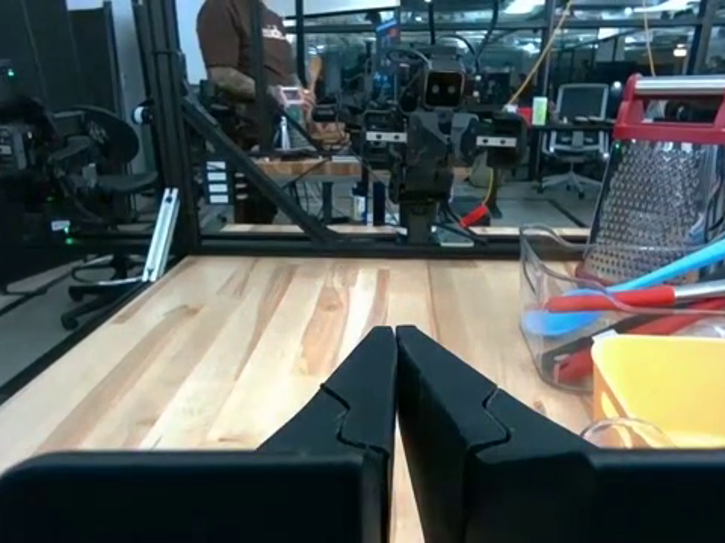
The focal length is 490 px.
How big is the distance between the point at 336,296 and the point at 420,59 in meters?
0.307

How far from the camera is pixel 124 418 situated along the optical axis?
387 millimetres

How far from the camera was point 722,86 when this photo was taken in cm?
48.4

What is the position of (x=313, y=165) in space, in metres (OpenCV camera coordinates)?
(-0.158, -0.342, 1.585)

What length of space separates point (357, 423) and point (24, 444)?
0.399 metres

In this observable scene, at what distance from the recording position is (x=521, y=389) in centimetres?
42.5

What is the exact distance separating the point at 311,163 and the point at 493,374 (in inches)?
49.76

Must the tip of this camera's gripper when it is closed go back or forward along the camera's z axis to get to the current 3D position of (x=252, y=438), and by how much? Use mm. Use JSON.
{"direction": "forward", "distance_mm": 257}

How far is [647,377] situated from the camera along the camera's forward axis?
36.5 cm

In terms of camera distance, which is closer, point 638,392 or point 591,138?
point 638,392

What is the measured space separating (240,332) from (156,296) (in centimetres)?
16.0

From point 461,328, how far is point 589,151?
369.4cm

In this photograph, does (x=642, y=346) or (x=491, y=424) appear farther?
(x=642, y=346)

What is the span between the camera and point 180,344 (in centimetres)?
50.1

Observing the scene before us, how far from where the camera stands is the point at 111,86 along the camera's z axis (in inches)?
135.21

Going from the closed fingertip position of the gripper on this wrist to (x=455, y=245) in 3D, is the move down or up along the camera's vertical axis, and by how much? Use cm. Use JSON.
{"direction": "up", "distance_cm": 5.8}

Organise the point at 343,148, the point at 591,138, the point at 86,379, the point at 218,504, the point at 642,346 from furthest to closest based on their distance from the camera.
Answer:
the point at 591,138 > the point at 343,148 > the point at 86,379 > the point at 642,346 > the point at 218,504

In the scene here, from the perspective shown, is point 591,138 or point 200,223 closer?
point 200,223

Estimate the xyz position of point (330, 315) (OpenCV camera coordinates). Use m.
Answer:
(-0.037, 0.051, 0.562)

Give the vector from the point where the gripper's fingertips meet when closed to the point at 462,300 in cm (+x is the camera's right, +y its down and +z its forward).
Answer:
(11.2, 1.7, 49.2)

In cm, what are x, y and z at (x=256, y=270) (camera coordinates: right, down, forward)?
(-15.2, -0.1, 70.3)

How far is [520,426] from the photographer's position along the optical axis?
2.53 inches

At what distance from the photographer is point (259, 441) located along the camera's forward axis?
36.5 centimetres

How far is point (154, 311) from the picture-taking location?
576 millimetres

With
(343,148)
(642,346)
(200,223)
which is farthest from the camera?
(343,148)

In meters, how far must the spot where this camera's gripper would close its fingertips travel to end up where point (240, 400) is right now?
0.334

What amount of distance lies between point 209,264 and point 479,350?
1.393 feet
